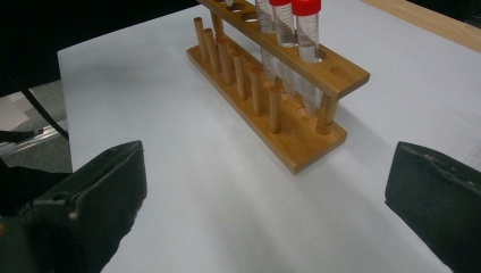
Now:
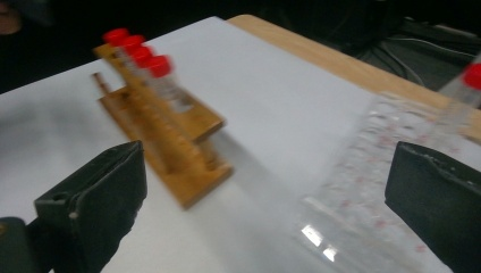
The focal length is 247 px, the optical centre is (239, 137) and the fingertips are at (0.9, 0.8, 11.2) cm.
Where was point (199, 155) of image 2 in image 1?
[306, 116]
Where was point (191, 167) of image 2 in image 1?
[300, 129]
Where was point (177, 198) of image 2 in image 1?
[290, 160]
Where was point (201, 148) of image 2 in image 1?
[326, 107]
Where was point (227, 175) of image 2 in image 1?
[340, 142]
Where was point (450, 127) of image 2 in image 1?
out of view
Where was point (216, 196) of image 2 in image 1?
[327, 162]
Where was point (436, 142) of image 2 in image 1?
out of view
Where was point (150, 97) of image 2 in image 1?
[269, 44]
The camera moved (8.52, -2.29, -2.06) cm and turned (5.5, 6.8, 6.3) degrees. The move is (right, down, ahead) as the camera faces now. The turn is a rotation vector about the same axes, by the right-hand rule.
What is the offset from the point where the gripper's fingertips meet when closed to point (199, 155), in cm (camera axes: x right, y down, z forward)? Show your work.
Match in image 1: (306, 116)
Lens distortion: small
With the camera's turn undone = (306, 116) rotated by (-5.5, -6.8, -6.3) degrees = (274, 135)
Disparity in x = 274 - 199 = 75 px
Pixels from centre = 274 - 239 = 35 px
Depth = (focal length × move right - pixels from centre × move ahead) / disparity = (247 × 8.52 - 35 × (-2.06)) / 75 = (2104.44 - (-72.1)) / 75 = 2176.54 / 75 = 29.0 cm
Right of the camera = (x - centre x) × depth / focal length = (199 - 239) × 29.0 / 247 = -4.7 cm
Down from the camera = (y - centre y) × depth / focal length = (155 - 137) × 29.0 / 247 = 2.1 cm
Offset = (right, down, depth) - fingertips = (-4.7, 2.1, 29.0) - (0.9, 0.8, 11.2) = (-5.6, 1.3, 17.8) cm
Between the fingers? no
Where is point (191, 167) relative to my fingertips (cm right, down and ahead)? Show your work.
Match in image 1: (300, 129)
Lens distortion: small
With the camera's turn undone = (300, 129) rotated by (-5.5, -6.8, -6.3) degrees = (270, 148)
Disparity in x = 270 - 191 = 79 px
Pixels from centre = 270 - 239 = 31 px
Depth = (focal length × move right - pixels from centre × move ahead) / disparity = (247 × 8.52 - 31 × (-2.06)) / 79 = (2104.44 - (-63.86)) / 79 = 2168.3 / 79 = 27.4 cm
Right of the camera = (x - centre x) × depth / focal length = (191 - 239) × 27.4 / 247 = -5.3 cm
Down from the camera = (y - centre y) × depth / focal length = (167 - 137) × 27.4 / 247 = 3.3 cm
Offset = (right, down, depth) - fingertips = (-5.3, 3.3, 27.4) - (0.9, 0.8, 11.2) = (-6.2, 2.5, 16.2) cm
Between the fingers? no
